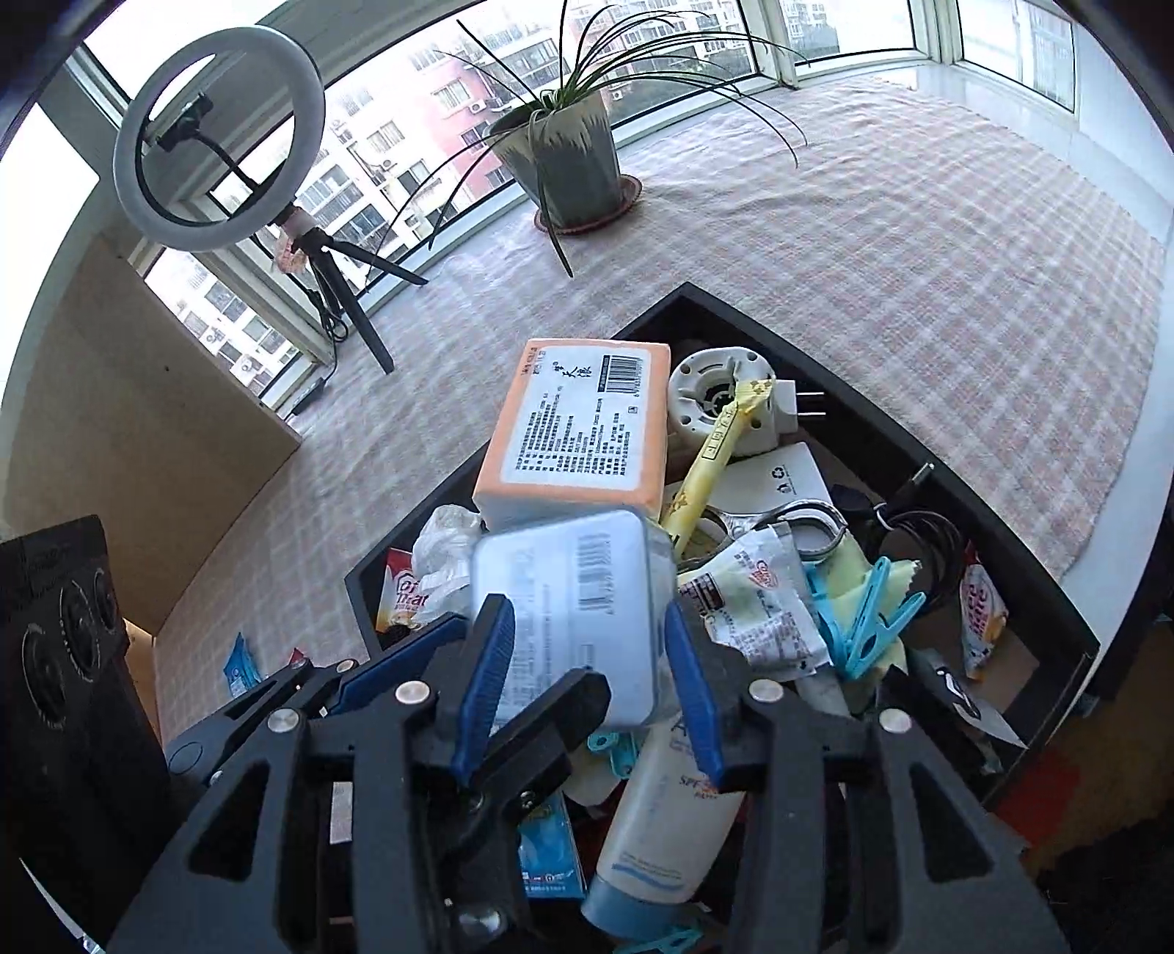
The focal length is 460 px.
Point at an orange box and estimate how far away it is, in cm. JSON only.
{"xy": [579, 432], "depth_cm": 20.8}
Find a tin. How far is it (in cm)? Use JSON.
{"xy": [571, 587], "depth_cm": 13.7}
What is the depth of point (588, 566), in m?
0.139
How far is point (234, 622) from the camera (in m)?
0.392
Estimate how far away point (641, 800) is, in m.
0.143
